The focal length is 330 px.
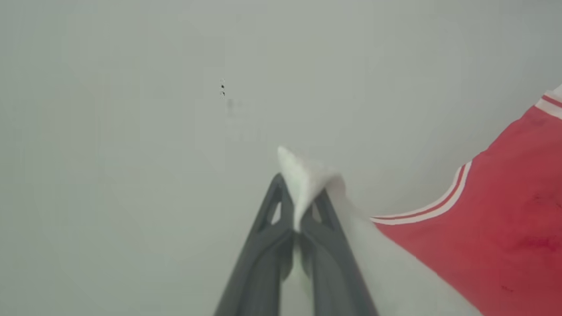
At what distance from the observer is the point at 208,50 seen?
0.493 metres

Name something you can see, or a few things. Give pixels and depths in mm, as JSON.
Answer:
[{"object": "pale wall", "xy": [151, 62], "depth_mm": 483}]

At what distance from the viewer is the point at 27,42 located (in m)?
0.449

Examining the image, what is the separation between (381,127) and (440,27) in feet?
0.676

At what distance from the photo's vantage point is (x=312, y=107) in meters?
0.526

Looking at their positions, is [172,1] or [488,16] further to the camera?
[488,16]

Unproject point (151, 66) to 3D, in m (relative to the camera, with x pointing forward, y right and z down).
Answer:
(0.484, -0.188, -0.133)

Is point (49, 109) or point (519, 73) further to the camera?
point (519, 73)

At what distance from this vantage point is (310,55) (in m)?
0.516

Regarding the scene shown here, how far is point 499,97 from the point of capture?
0.575 m

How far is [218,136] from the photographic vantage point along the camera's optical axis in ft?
1.670

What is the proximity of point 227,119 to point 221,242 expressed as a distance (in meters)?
0.197

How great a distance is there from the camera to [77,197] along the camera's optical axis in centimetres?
48.9

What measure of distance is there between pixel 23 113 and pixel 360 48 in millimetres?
505

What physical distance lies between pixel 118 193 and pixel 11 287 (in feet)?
0.681

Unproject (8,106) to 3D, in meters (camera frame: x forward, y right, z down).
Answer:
(0.460, -0.373, -0.071)

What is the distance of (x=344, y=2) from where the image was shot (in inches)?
20.26
